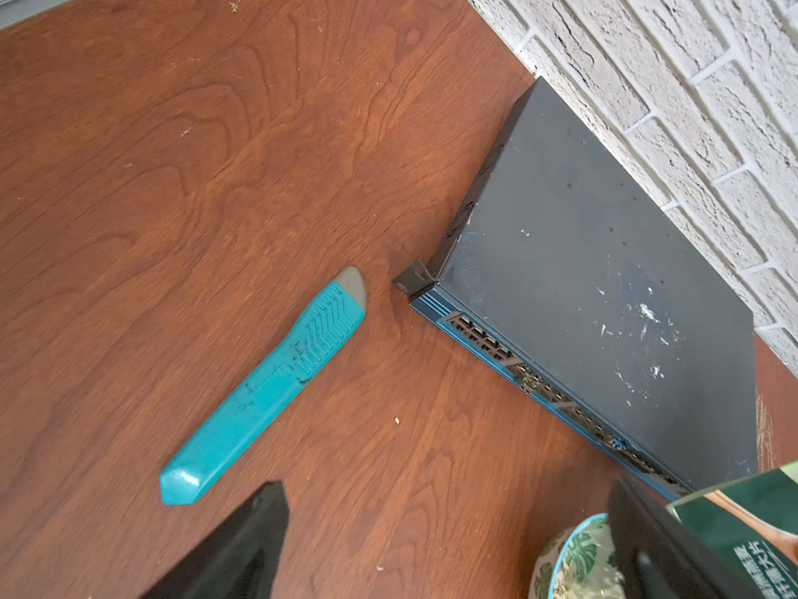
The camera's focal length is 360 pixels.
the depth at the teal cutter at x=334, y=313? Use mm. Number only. 248
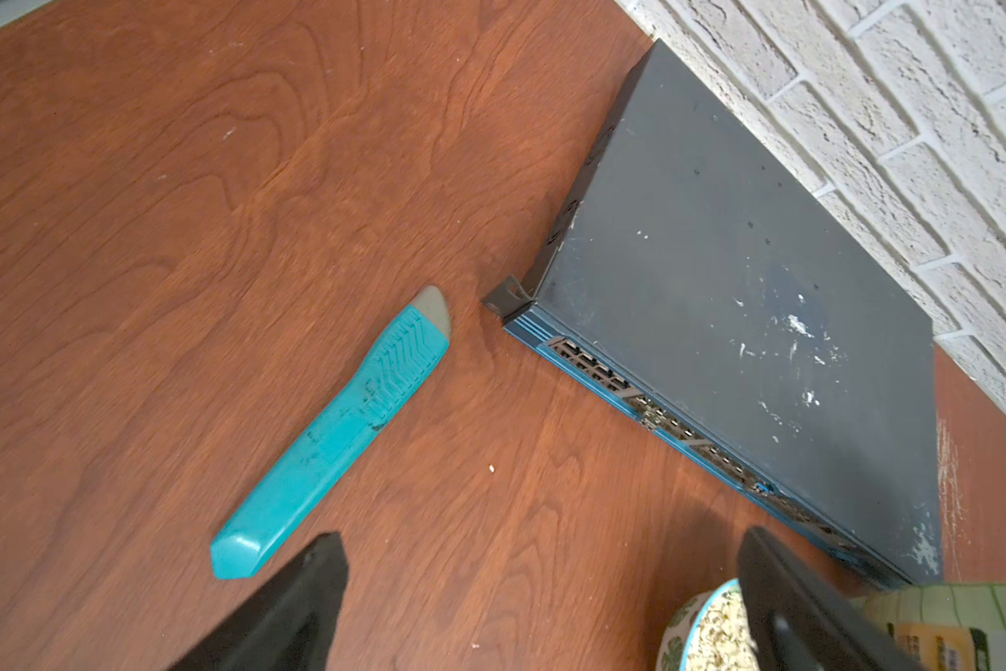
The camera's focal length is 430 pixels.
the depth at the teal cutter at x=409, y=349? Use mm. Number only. 240
